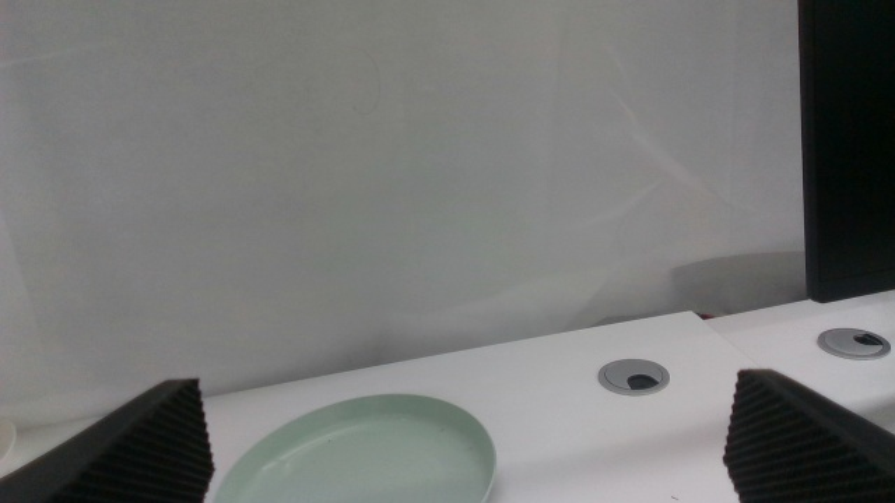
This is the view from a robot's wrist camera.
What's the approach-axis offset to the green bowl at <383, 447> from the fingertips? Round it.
29 cm forward.
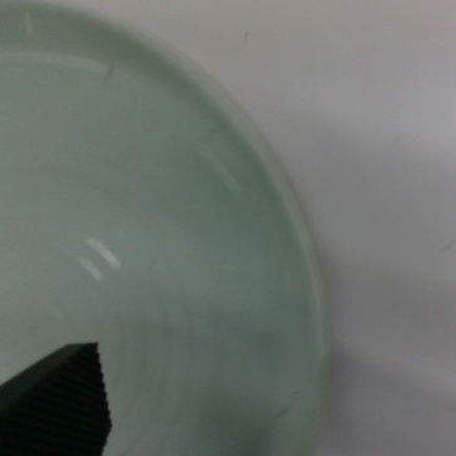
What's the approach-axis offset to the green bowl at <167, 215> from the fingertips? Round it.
6 cm forward.
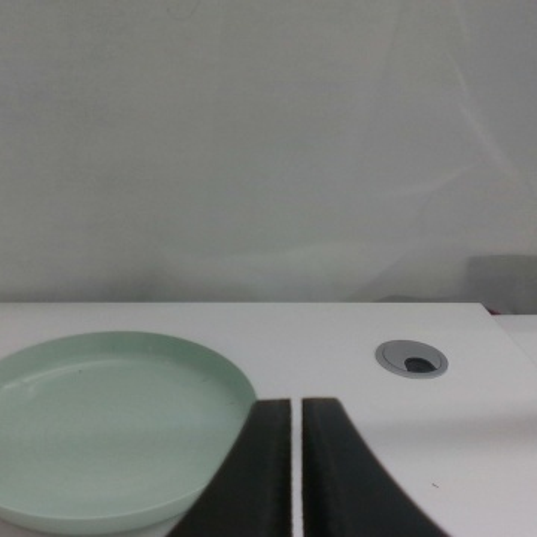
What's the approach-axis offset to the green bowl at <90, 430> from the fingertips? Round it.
26 cm forward.
